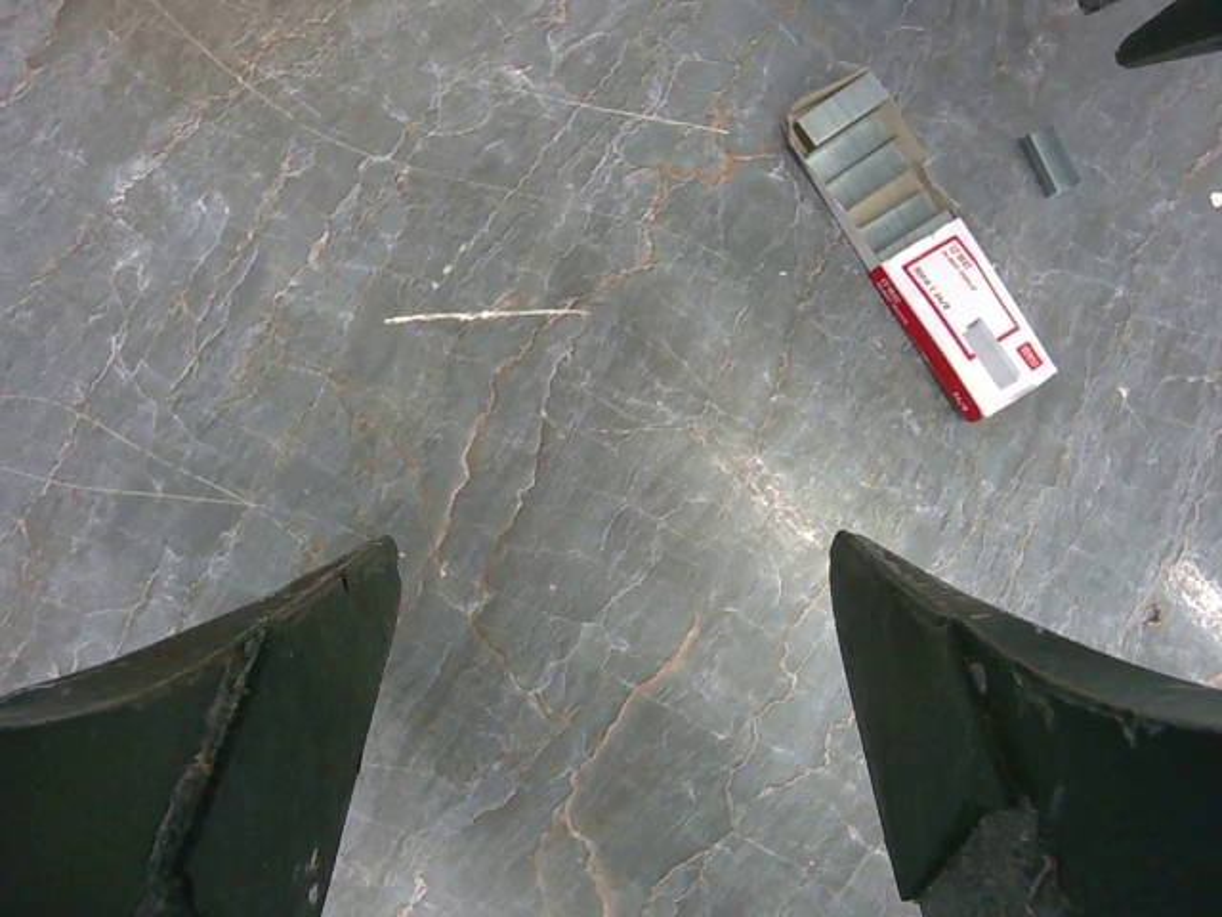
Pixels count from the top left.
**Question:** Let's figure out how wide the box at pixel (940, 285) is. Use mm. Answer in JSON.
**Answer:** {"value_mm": 42}

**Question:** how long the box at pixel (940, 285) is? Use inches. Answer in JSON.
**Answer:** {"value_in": 5.3}

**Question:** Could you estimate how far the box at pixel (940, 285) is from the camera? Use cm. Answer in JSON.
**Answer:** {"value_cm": 27.4}

